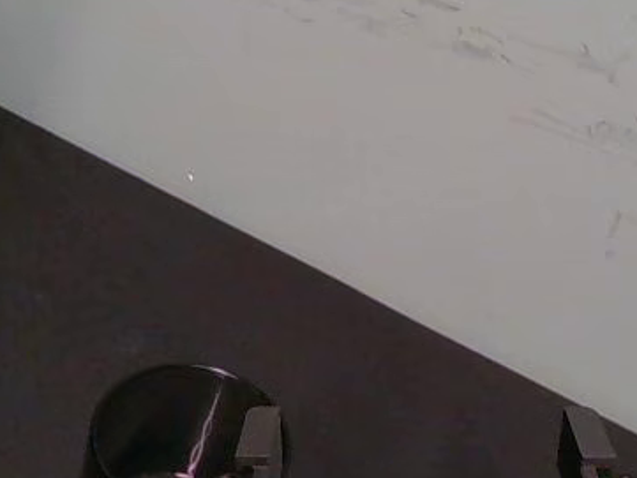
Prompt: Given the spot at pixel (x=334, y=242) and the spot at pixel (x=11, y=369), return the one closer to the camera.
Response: The spot at pixel (x=11, y=369).

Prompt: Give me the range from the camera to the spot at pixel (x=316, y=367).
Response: 14.5 inches.

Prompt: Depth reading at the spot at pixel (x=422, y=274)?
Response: 17.1 inches.

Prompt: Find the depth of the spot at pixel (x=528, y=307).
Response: 16.3 inches.

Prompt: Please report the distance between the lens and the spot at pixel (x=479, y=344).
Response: 17.2 inches.

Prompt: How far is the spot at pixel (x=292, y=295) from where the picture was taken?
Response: 16.4 inches.

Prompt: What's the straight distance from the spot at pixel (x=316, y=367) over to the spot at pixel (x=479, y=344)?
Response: 4.9 inches.

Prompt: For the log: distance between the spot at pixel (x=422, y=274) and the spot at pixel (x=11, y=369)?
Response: 9.2 inches.

